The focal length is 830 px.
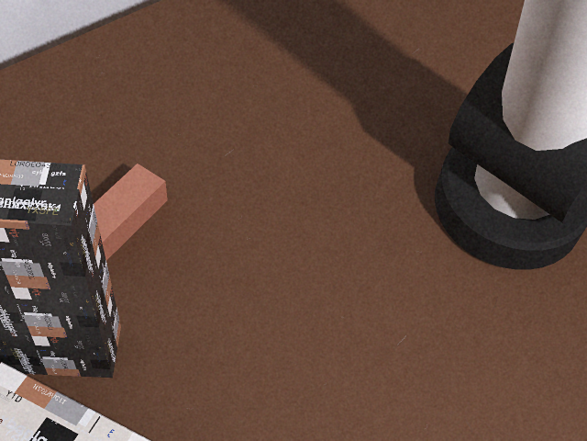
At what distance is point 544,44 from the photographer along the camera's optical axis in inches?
18.07

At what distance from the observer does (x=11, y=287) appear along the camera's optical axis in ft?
1.516

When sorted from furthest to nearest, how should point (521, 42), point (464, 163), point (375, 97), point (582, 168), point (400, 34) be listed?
point (400, 34), point (375, 97), point (464, 163), point (582, 168), point (521, 42)

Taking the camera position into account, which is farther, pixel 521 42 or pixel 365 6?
pixel 365 6

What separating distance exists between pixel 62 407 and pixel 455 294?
0.287m

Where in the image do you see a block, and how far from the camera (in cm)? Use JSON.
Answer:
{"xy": [128, 207], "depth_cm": 60.9}

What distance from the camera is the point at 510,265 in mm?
621

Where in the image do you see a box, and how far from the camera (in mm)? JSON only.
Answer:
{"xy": [19, 265], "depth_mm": 444}

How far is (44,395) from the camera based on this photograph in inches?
20.13

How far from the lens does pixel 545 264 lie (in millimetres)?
624

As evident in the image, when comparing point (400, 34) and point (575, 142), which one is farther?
point (400, 34)

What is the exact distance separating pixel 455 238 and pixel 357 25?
24.9cm

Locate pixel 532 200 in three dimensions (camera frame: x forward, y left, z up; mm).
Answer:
(574, -167, 14)

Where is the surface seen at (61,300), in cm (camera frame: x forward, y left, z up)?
(47.4, 13.1, -4.5)

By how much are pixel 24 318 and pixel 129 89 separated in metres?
0.275

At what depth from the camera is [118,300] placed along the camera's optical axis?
59.3 cm

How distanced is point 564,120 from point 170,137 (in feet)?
1.048

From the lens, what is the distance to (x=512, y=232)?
0.606 meters

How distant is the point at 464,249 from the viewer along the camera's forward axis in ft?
2.074
